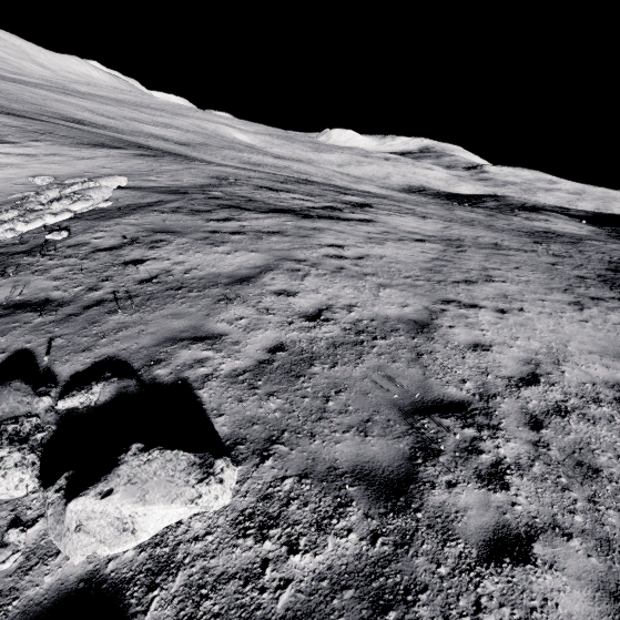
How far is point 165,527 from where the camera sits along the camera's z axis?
137 inches

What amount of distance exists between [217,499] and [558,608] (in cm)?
316

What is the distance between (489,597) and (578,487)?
2.13m

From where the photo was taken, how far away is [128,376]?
5.15 meters

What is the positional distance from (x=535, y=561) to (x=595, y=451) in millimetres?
2406

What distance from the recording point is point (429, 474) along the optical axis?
13.4 feet

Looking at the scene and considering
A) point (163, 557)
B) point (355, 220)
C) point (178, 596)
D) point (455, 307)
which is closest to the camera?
point (178, 596)

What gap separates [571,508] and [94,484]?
514 centimetres

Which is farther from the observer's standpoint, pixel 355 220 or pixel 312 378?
pixel 355 220

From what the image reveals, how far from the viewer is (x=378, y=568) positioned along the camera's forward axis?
320 cm

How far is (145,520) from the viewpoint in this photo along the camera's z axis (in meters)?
3.27

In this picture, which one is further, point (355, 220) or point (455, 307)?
point (355, 220)

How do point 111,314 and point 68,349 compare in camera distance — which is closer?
point 68,349

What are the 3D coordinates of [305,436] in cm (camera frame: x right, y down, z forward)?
(-6, 161, 448)

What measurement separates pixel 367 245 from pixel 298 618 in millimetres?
10587

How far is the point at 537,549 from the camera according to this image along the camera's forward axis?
137 inches

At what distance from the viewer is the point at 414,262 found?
1144 centimetres

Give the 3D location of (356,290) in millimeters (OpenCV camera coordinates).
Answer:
(1112, -470, 8535)

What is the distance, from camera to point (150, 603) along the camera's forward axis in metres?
2.98

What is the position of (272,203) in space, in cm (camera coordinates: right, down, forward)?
(-171, -479, 1615)

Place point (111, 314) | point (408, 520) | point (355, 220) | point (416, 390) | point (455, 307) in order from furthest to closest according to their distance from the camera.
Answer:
point (355, 220), point (455, 307), point (111, 314), point (416, 390), point (408, 520)

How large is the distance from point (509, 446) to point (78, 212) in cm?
1404

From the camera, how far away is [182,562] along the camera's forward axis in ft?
10.6
